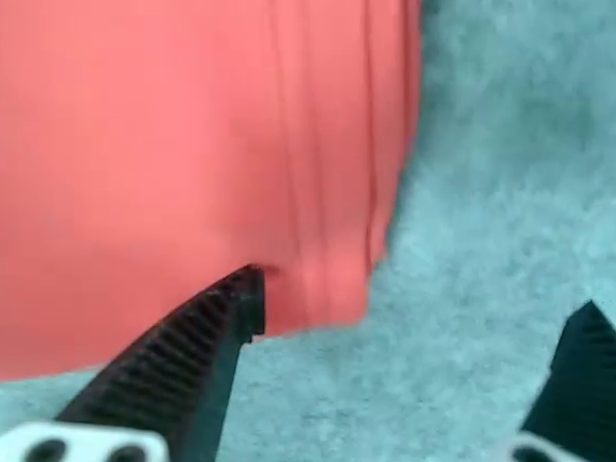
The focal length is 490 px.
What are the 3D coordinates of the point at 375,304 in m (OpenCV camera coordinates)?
(0.023, 0.025, 0.168)

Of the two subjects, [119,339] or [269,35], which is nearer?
[269,35]

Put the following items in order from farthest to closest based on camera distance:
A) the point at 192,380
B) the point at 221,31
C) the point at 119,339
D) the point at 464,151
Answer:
the point at 119,339
the point at 464,151
the point at 221,31
the point at 192,380

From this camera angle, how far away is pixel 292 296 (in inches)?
6.29

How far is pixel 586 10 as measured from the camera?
116mm

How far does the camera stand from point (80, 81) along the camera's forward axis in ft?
0.39

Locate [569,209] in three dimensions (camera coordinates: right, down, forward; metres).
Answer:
(0.077, -0.006, 0.147)

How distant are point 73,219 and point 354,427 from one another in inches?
5.39

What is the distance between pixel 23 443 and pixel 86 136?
0.258 ft

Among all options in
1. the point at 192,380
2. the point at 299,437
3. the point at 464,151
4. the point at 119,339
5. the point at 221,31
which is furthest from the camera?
the point at 299,437

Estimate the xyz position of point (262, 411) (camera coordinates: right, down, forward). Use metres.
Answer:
(-0.018, 0.071, 0.195)

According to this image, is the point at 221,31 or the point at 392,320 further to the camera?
the point at 392,320

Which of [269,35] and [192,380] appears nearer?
[192,380]

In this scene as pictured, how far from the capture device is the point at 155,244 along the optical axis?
0.475ft

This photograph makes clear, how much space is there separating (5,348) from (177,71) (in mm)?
116

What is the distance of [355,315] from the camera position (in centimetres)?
16.8

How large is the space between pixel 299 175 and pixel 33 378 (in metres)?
0.12

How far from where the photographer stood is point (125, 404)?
0.09 metres

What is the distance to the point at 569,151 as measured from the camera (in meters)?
0.14

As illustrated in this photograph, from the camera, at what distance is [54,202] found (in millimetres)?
136

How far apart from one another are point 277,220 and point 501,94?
6.8 centimetres

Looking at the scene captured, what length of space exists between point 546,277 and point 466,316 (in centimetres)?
2.8

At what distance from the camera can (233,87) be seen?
0.394 feet
